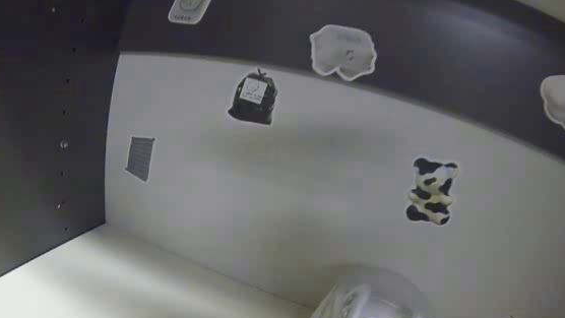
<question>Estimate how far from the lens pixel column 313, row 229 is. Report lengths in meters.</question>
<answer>0.240 meters</answer>
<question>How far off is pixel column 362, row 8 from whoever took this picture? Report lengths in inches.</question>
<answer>8.0 inches</answer>
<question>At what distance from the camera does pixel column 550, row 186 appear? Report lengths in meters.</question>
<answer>0.175 meters</answer>
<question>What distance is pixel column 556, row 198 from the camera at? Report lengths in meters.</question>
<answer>0.173 meters</answer>
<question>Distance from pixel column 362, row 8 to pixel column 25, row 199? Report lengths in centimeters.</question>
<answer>30.7 centimeters</answer>
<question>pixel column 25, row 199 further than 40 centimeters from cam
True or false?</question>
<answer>false</answer>
